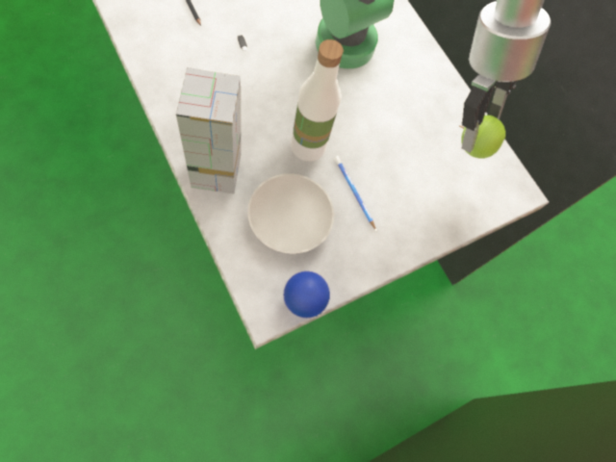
How far is the pencil @ (354,192) from where the picture was taken, in inches?
32.0
Which one is closer to the lens, the ball @ (306,295) or the bowl @ (291,213), in this image?
ball
From this vantage point, how far off is the bottle @ (318,105), in inches?
27.4
Can you tell how far the surface at (528,0) is from the camera, in inches?
21.3
How far is the surface at (356,420) from where the picture was taken, in inches?
54.7
